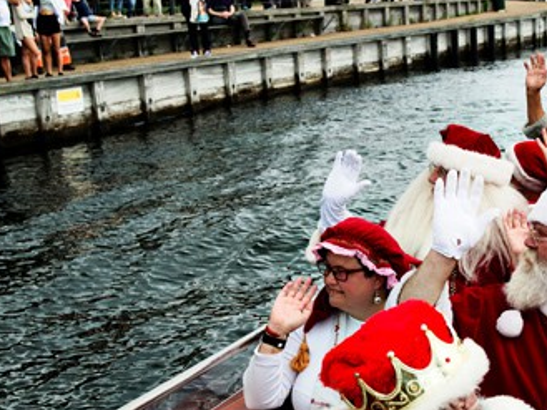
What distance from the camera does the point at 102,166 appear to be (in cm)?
1510

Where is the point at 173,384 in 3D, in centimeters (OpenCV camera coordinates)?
(-30, 55, 303)

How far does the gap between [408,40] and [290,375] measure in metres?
25.4

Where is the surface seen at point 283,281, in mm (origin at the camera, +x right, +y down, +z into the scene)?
(100, 747, 9583)

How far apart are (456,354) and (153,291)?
7.49m

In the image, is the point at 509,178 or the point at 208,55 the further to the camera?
the point at 208,55

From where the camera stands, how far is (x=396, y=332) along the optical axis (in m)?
1.98

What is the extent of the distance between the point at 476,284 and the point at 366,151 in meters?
12.9

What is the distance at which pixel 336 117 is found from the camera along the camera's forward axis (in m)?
20.0

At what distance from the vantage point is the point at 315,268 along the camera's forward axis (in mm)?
9798

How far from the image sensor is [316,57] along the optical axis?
23692 mm

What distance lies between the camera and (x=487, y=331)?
294 centimetres

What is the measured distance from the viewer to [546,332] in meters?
2.86

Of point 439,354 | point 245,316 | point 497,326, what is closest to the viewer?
point 439,354

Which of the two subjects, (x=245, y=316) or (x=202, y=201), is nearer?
(x=245, y=316)

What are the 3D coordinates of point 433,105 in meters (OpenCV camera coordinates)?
(3.57, -2.24, 21.79)

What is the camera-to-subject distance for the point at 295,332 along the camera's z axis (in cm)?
319

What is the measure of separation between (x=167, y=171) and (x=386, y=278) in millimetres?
11788

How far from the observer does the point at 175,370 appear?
7470mm

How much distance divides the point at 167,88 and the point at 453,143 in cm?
1559

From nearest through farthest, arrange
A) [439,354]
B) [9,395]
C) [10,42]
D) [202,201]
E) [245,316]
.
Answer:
[439,354] → [9,395] → [245,316] → [202,201] → [10,42]

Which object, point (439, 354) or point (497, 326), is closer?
point (439, 354)

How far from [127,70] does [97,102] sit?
3.23ft
